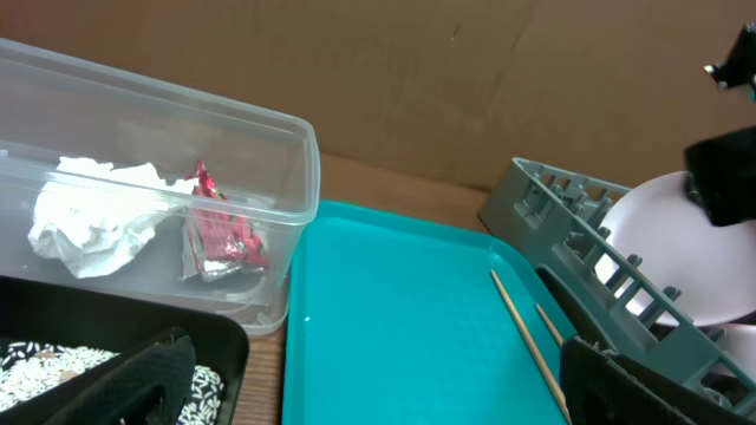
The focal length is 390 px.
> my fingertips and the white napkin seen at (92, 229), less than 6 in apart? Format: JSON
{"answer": false}
